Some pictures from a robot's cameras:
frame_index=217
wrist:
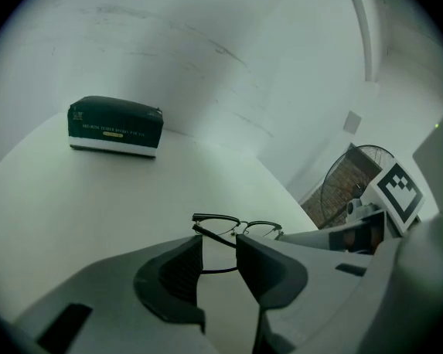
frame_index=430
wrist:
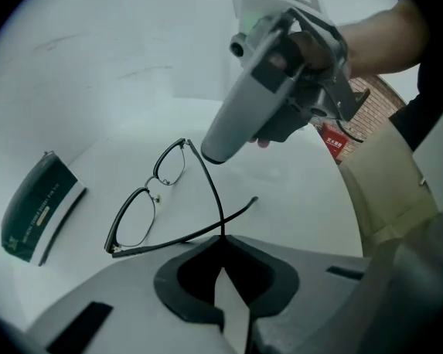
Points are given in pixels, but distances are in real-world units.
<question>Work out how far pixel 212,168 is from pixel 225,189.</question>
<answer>It's about 4.3cm.</answer>
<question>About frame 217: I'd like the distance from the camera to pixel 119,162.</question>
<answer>15.8cm or so.</answer>
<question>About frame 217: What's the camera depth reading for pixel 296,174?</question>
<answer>105.2cm.</answer>
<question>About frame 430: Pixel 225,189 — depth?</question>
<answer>15.8cm.</answer>
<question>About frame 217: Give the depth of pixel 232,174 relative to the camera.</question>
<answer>Maybe 32.8cm.</answer>
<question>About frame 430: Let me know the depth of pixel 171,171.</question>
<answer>Around 17.1cm.</answer>
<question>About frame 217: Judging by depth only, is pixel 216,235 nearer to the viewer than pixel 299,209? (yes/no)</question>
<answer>yes</answer>
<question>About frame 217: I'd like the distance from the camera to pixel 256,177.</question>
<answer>Approximately 39.7cm.</answer>
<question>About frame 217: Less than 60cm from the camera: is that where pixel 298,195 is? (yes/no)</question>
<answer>no</answer>
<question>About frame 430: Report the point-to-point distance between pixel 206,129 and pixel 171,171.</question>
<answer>Roughly 14.6cm.</answer>
